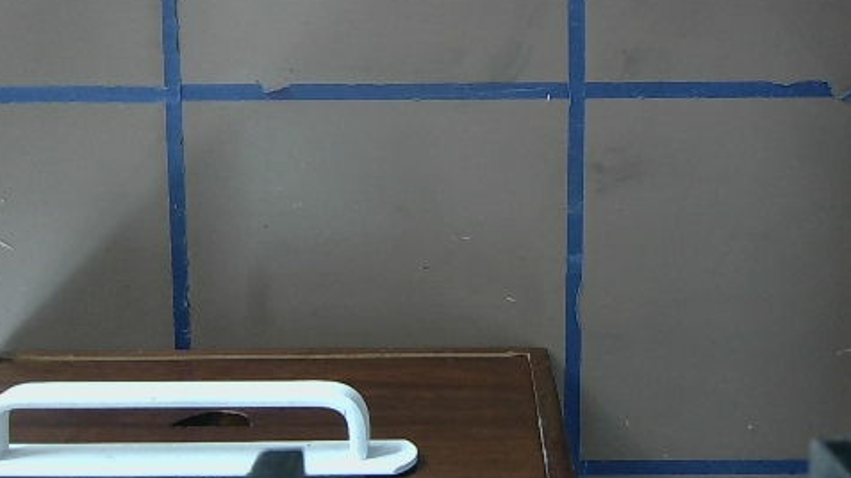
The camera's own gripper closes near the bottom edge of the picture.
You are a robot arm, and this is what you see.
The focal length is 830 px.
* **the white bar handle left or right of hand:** left
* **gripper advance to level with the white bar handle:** 182mm
